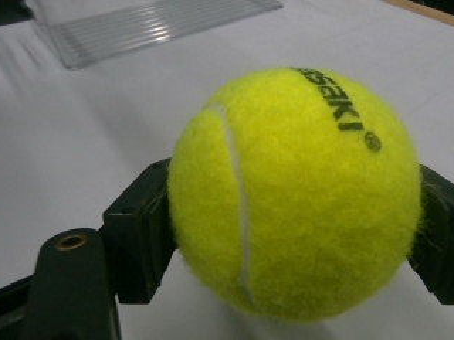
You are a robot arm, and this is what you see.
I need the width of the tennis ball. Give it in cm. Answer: The tennis ball has a width of 5.0cm.
